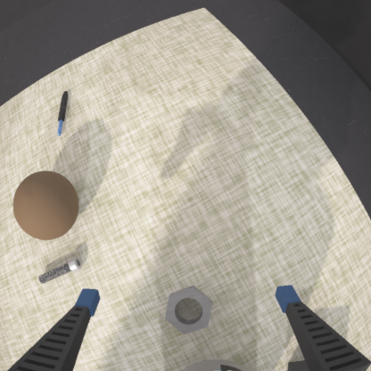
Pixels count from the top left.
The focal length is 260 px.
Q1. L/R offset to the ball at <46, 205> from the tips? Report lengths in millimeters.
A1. 100 mm left.

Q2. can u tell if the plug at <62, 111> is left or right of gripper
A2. That's left.

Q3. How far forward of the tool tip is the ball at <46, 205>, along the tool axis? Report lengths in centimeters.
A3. About 4.6 cm along the axis.

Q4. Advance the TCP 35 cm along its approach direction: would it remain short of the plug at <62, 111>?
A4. no

